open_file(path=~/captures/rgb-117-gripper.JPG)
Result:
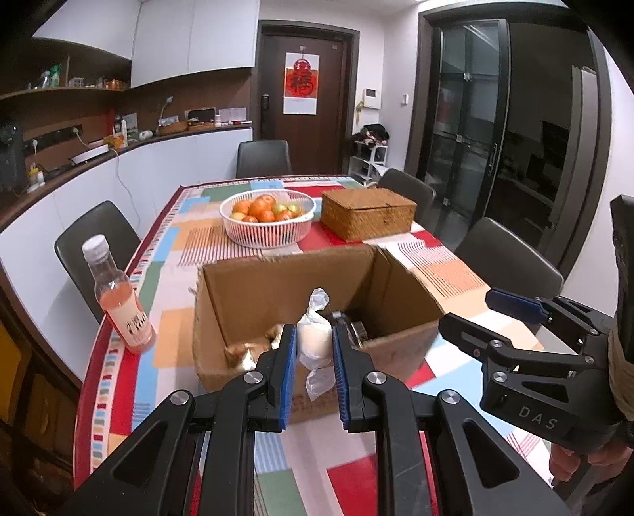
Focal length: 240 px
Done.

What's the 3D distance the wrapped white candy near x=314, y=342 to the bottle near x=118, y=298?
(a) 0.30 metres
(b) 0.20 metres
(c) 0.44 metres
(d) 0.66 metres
a
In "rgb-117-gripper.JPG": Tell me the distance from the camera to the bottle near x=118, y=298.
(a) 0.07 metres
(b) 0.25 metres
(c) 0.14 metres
b
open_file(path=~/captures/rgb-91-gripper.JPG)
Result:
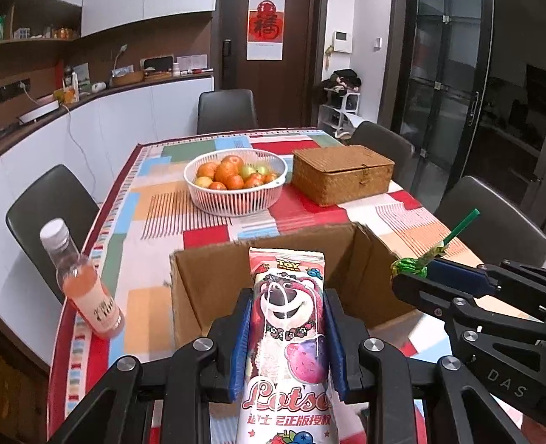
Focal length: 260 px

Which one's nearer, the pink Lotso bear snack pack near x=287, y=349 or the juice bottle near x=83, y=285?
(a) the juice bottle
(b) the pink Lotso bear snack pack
b
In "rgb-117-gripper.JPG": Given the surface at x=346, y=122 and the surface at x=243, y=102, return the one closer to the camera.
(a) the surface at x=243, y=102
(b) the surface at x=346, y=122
a
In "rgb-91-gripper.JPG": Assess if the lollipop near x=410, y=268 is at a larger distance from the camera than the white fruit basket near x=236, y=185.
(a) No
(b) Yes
a
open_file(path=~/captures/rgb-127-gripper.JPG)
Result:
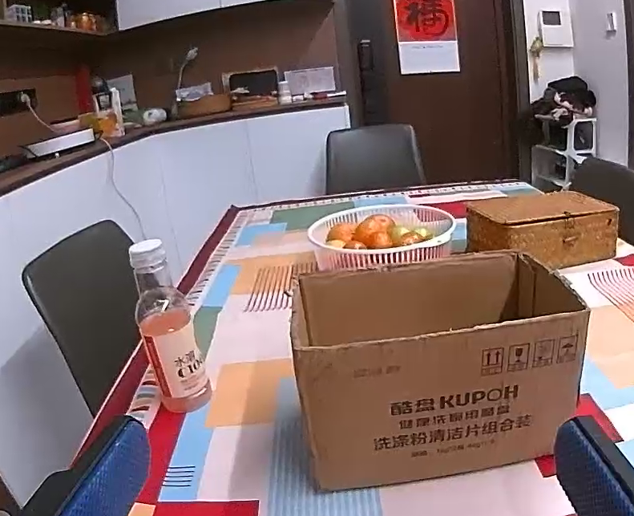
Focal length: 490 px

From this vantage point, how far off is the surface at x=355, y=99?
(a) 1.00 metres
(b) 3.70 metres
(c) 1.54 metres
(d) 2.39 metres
d
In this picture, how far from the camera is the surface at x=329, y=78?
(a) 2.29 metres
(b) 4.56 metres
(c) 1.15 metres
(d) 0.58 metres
a
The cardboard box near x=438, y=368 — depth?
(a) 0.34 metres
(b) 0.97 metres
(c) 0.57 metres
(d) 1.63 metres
a
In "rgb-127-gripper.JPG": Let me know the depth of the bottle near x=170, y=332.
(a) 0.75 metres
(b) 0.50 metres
b
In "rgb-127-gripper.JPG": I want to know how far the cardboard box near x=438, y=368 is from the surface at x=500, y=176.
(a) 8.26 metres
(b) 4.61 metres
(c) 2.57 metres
c
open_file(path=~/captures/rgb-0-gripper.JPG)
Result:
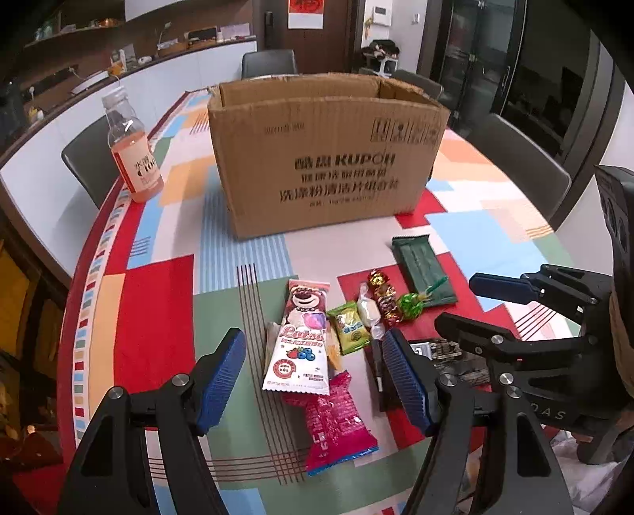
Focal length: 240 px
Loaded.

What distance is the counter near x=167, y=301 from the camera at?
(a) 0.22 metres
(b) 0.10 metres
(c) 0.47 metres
a
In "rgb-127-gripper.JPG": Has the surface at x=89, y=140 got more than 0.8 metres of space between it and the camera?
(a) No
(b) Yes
b
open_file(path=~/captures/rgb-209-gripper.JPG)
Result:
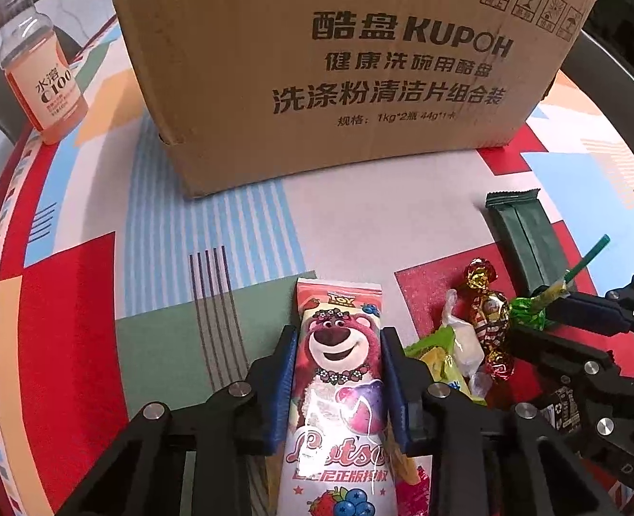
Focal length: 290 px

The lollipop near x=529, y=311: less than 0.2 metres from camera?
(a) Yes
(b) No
a
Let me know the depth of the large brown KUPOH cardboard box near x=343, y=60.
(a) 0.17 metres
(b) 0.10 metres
b
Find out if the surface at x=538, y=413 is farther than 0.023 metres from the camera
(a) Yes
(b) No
a
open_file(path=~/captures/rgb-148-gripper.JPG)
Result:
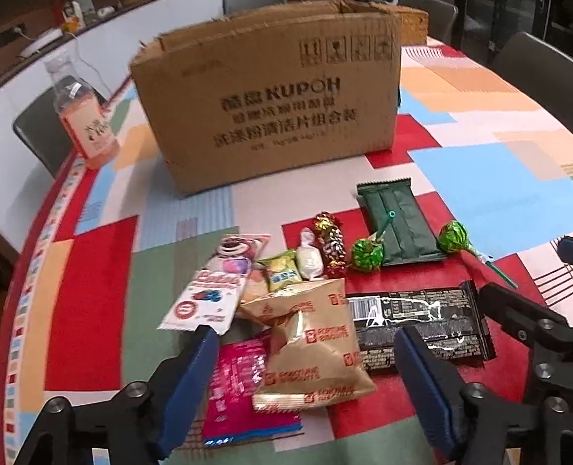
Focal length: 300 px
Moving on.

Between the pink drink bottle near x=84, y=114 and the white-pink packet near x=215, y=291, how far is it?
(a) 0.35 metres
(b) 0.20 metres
a
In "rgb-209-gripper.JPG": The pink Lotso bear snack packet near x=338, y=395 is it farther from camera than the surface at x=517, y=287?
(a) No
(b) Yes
a
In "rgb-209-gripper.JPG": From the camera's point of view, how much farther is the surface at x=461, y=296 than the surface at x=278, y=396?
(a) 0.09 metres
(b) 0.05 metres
b
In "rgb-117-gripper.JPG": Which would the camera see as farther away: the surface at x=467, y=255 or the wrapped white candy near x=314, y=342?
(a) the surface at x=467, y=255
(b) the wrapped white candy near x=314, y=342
a
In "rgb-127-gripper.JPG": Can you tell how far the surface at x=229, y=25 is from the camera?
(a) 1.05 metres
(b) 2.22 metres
b
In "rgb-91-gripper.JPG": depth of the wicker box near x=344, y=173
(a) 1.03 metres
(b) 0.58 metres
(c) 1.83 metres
b
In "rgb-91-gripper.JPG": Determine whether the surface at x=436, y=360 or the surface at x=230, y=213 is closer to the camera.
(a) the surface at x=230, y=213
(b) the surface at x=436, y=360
b
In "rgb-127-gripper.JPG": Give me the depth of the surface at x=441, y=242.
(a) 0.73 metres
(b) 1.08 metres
a
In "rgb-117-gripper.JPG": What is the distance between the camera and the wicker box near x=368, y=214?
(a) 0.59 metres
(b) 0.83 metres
a
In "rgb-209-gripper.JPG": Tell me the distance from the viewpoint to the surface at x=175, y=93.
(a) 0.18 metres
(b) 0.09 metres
b
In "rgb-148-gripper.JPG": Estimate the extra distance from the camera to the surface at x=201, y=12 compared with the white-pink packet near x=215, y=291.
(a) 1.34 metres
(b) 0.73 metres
a
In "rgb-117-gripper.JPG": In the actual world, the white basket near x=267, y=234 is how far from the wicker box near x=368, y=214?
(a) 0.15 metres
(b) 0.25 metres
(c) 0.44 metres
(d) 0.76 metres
b
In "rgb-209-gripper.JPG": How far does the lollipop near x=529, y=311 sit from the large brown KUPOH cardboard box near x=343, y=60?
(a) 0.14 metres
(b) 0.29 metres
a
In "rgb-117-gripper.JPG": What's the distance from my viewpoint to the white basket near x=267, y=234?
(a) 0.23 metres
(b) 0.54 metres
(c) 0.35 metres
b
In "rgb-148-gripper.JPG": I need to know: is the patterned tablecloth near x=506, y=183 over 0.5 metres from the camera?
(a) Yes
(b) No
b
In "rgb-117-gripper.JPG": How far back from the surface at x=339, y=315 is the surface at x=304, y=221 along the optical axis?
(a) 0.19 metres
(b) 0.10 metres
a
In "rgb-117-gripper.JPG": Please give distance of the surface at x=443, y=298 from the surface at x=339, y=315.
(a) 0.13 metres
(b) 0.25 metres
b
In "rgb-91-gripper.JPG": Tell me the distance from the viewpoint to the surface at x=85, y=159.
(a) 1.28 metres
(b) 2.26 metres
a
